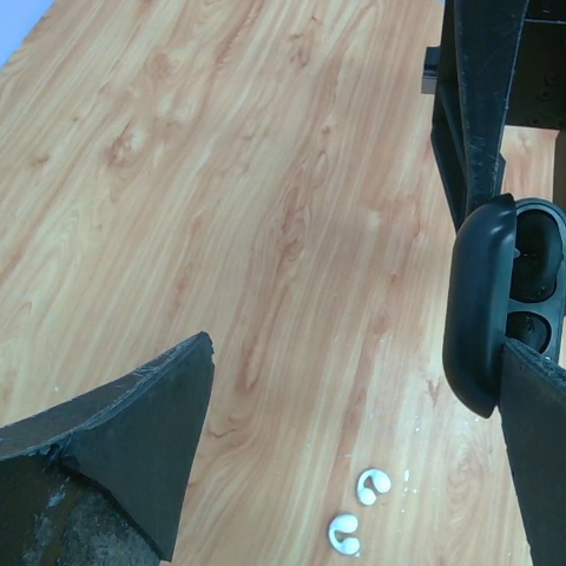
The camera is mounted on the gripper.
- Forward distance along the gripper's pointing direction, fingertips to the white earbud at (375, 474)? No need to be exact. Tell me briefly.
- About 60 mm.
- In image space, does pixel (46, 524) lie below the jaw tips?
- Yes.
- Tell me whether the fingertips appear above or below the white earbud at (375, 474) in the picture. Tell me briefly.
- The fingertips appear above the white earbud at (375, 474) in the picture.
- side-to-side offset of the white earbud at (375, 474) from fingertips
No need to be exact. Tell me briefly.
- Just about 15 mm to the right.
